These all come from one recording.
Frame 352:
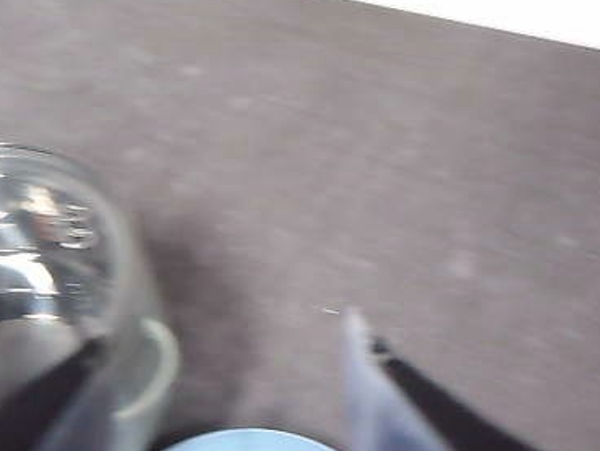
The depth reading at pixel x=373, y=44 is 0.796 m.
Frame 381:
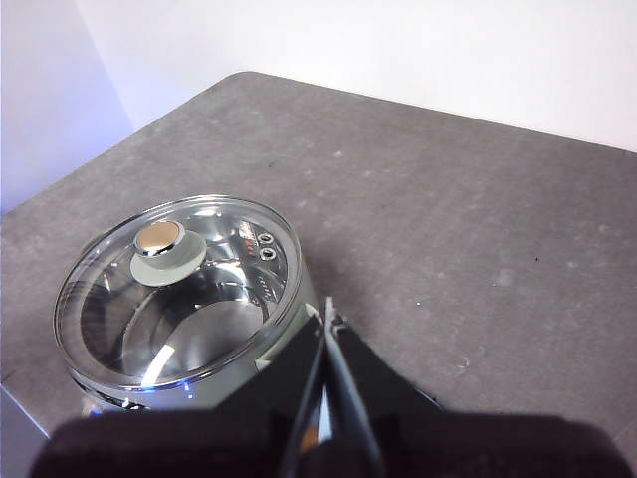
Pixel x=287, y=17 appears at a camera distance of 0.931 m.
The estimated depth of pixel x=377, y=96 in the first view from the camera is 0.733 m.
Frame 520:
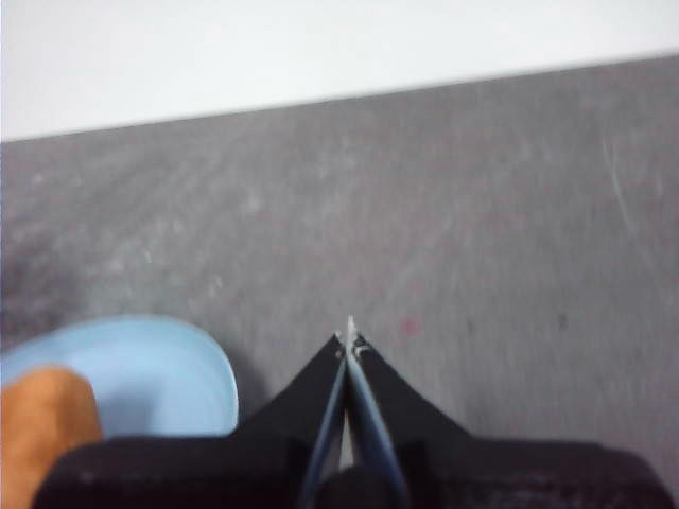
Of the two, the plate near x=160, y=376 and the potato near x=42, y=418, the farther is the plate.
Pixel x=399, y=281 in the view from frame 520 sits 0.338 m from the camera.
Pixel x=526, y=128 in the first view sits 0.691 m from the camera.
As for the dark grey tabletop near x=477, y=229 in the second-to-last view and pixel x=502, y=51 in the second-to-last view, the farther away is pixel x=502, y=51 in the second-to-last view.
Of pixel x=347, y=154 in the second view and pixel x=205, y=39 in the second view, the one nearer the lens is pixel x=347, y=154 in the second view.
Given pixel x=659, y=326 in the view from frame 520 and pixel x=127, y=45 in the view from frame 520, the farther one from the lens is pixel x=127, y=45 in the view from frame 520.
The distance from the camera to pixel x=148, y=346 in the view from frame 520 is 0.308 m.
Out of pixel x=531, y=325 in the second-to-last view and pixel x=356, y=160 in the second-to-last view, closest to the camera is pixel x=531, y=325 in the second-to-last view.
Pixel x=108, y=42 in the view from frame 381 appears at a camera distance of 1.369 m.
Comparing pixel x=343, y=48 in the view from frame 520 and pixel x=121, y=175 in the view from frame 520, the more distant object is pixel x=343, y=48 in the view from frame 520.
